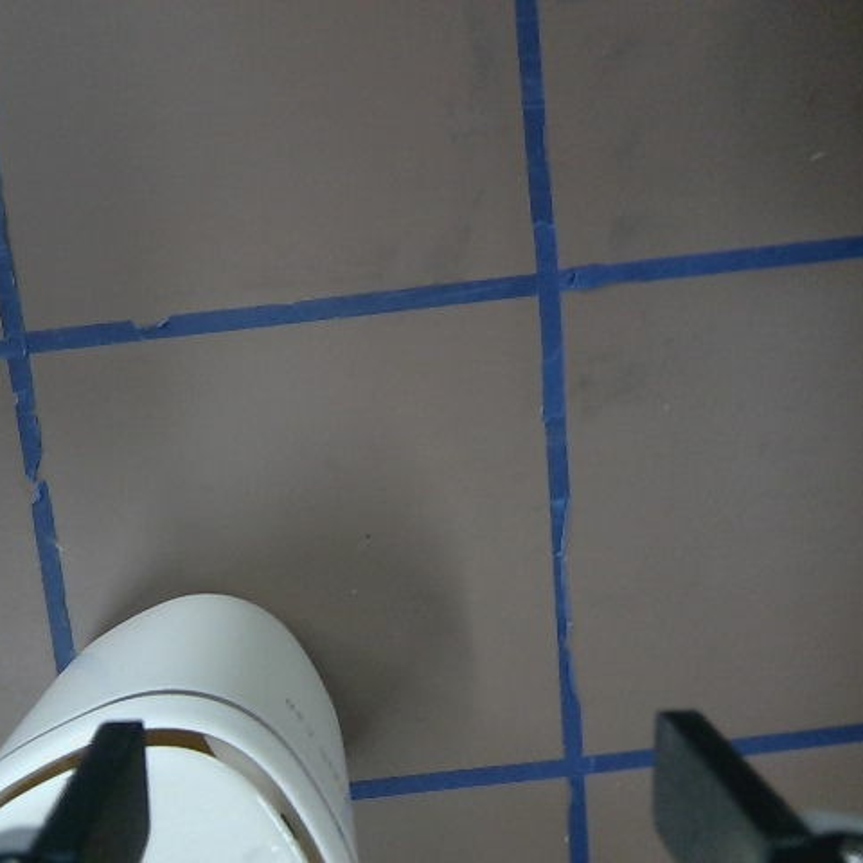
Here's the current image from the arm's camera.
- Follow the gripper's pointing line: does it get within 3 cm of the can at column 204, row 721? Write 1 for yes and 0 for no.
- 0
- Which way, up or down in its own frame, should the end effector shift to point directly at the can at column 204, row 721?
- down
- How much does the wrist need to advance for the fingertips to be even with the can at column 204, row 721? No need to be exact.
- 10 cm
